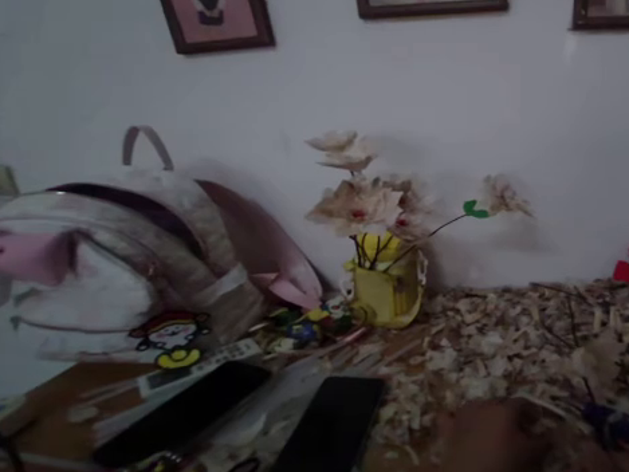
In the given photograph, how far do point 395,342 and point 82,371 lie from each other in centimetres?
36.7

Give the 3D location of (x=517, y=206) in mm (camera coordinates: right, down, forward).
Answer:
(217, -38, 430)

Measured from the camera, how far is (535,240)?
1.951 feet

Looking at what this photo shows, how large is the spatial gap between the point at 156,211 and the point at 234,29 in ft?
1.153

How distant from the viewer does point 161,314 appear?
60.2cm

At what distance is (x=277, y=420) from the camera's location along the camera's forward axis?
0.519m

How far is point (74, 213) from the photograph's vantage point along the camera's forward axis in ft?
1.862

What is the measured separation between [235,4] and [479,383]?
0.727 m

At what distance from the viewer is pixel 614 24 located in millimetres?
384

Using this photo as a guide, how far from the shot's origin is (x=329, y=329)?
63.0cm

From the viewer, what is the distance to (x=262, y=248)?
763 millimetres

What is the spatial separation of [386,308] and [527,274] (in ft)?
0.750

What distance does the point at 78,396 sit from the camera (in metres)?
0.651

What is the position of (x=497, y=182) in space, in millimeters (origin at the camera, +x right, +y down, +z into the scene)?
(205, -77, 453)

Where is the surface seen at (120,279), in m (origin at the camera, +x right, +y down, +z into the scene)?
(-0.179, 0.051, 0.545)

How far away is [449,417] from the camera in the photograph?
1.420ft
